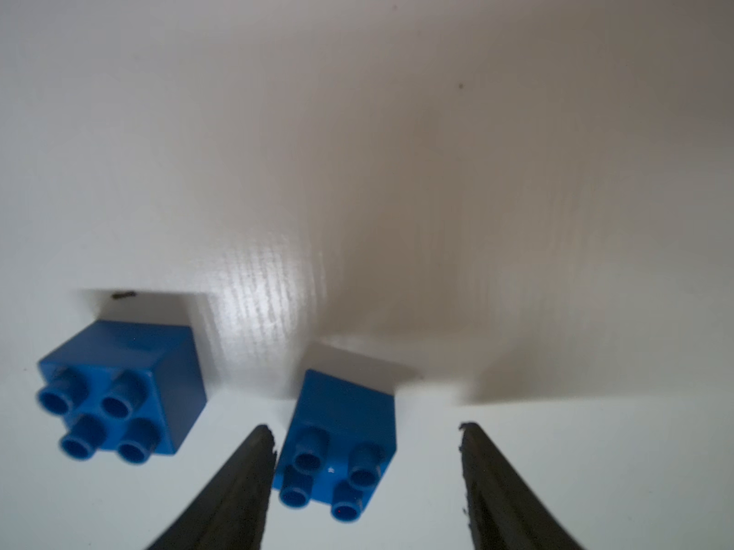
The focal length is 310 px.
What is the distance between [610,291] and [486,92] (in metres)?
0.07

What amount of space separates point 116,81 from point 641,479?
8.32 inches

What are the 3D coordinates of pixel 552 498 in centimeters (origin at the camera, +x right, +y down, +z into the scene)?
(7.6, 8.6, 13.0)

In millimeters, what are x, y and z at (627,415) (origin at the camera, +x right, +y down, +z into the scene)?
(93, 47, 113)

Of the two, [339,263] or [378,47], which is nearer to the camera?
[378,47]

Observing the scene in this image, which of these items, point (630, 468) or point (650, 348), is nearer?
point (650, 348)

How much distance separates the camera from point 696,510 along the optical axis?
0.13 m

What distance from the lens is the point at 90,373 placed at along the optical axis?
7.9 centimetres

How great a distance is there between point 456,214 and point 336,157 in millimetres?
35

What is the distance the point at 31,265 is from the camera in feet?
0.28

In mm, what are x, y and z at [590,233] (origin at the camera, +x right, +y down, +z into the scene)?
(62, -11, 87)

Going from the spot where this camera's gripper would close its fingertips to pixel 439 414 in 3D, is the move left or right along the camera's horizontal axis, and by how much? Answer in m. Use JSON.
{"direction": "right", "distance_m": 0.028}

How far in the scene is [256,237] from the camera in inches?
3.37

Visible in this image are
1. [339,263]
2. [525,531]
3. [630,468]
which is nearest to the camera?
[525,531]

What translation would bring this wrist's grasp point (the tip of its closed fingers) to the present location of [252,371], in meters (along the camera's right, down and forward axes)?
(-0.037, -0.019, 0.009)

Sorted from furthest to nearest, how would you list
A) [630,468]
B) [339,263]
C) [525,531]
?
[630,468], [339,263], [525,531]

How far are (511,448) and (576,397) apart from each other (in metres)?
0.03

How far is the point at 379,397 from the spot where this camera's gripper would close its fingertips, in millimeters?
15

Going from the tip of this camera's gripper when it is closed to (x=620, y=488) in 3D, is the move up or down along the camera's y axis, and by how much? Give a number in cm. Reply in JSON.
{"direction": "down", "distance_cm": 3.1}

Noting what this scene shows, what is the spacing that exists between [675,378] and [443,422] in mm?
79

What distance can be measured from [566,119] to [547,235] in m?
0.03

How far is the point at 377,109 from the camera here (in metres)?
0.07

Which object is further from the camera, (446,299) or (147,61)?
(446,299)

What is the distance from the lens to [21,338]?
0.317ft

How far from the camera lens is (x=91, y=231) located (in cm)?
8.3

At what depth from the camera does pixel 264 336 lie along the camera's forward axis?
99mm

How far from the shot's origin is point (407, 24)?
67 mm
